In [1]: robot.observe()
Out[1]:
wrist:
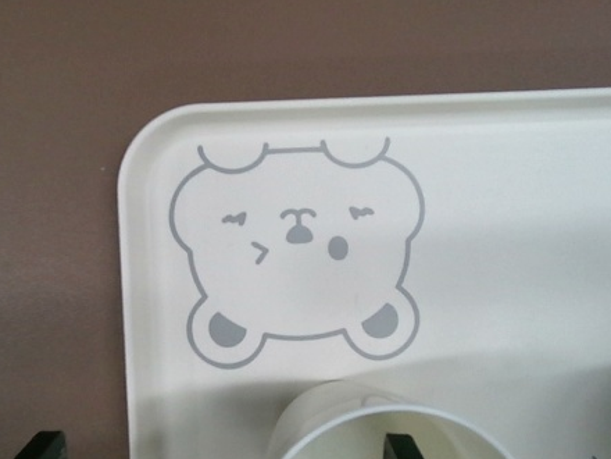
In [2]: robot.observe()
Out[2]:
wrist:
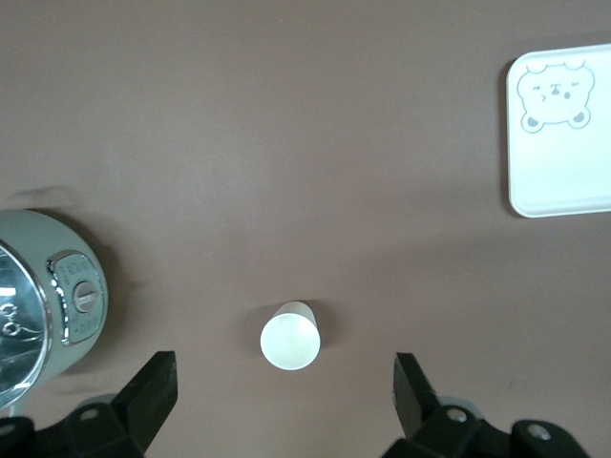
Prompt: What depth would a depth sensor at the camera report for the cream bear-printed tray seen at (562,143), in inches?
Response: Around 20.1 inches.

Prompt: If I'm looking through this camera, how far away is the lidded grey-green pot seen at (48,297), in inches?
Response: Around 17.0 inches.

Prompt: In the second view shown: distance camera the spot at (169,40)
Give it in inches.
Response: Around 20.1 inches.

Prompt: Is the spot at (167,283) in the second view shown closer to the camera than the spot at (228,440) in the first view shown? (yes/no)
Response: No.

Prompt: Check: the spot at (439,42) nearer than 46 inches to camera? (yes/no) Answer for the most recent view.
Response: Yes.

